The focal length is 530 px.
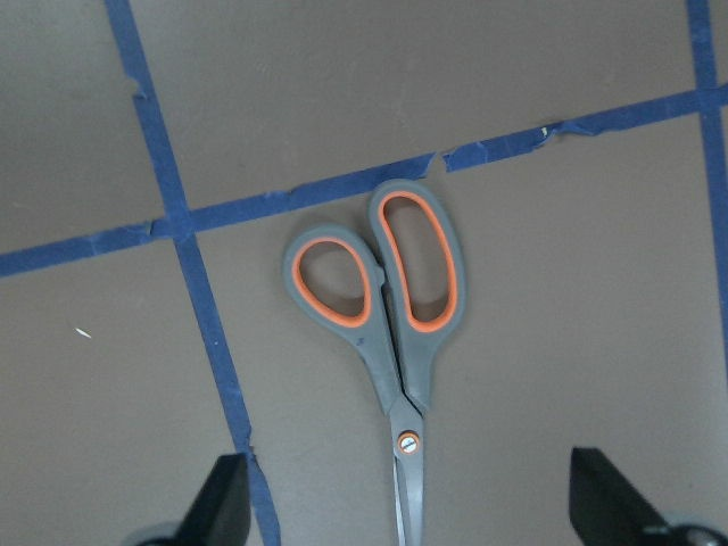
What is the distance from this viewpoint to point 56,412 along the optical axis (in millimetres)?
243

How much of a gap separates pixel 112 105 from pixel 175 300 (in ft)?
0.287

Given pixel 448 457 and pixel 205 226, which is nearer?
pixel 205 226

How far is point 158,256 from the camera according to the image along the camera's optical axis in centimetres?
23.3

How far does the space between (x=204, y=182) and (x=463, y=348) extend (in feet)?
0.458

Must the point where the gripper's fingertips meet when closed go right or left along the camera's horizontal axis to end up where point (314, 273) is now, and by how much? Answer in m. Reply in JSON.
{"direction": "left", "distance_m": 0.036}

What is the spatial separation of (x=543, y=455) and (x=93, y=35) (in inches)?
10.92

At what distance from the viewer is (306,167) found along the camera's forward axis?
230mm

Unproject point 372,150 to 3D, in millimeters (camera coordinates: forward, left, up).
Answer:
(230, -1, 52)

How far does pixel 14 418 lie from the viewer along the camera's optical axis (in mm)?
242

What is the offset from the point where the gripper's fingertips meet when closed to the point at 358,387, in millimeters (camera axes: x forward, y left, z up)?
(89, 16, 4)

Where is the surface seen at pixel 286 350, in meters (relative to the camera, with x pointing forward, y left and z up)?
(0.243, 0.039, -0.038)

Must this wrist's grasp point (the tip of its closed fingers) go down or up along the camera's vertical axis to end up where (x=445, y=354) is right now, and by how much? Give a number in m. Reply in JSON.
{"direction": "up", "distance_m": 0.020}

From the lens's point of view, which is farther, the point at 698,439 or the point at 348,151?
the point at 698,439

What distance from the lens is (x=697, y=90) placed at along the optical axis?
233 millimetres

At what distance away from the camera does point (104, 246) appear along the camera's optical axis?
23.1cm

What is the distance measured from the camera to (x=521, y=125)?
231 mm

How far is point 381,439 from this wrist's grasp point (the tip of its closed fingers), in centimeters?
9.6

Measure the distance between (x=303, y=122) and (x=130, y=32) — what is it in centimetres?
7.9

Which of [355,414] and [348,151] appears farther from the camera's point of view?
[355,414]

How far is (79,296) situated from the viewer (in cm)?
23.4

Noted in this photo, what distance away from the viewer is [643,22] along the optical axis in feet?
0.743

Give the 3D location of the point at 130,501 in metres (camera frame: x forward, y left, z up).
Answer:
(0.252, 0.115, -0.111)

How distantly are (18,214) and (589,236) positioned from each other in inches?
9.98

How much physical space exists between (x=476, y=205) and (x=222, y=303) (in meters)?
0.123
